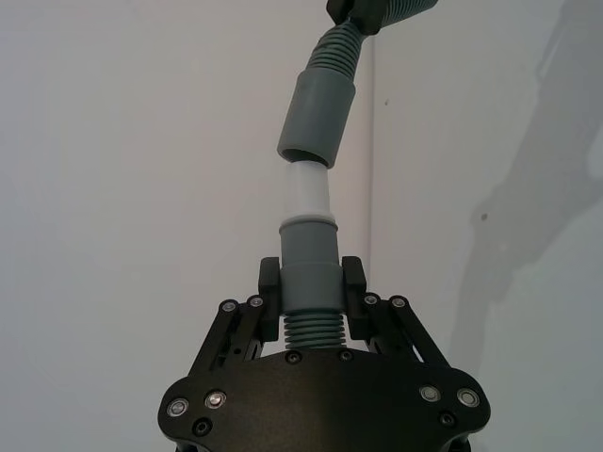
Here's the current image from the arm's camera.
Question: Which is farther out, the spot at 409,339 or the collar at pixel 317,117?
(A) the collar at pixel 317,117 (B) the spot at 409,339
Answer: A

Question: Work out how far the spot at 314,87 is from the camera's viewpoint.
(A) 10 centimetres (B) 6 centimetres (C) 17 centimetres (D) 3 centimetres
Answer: C

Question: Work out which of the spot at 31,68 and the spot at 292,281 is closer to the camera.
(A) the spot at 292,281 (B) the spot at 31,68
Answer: A

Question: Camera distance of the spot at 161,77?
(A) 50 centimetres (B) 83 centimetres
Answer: A

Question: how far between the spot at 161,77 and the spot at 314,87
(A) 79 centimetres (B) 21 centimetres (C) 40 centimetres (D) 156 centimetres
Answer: C

